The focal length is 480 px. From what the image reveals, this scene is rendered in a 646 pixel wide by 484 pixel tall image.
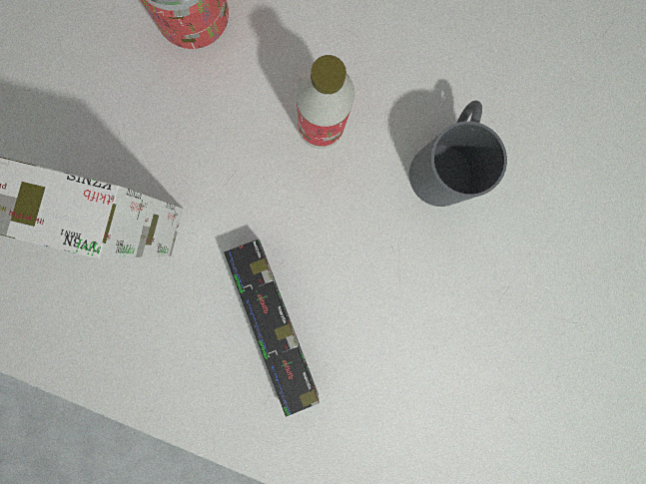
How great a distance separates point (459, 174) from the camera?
579 millimetres

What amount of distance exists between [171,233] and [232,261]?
7.8 centimetres

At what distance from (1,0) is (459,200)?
1.927 ft

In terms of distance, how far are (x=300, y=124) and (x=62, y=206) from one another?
0.25m

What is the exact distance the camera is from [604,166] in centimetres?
59.1

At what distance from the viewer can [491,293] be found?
0.58 m

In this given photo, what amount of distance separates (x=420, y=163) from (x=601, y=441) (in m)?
0.40

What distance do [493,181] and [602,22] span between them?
0.29 metres

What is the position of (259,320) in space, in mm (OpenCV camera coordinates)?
(-70, 86, 532)

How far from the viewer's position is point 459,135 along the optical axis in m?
0.53

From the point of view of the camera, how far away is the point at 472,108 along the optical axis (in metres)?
0.51

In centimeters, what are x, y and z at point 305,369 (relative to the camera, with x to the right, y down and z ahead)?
(-2.0, 14.0, 53.3)

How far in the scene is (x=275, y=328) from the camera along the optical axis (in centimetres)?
53.3

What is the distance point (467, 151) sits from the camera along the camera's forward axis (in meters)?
0.56

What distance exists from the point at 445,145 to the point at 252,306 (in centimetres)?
29.7

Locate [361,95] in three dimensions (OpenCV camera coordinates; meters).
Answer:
(0.047, -0.178, 0.580)

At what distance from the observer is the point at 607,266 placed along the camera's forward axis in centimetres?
58.8

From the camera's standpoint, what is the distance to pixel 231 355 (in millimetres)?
567
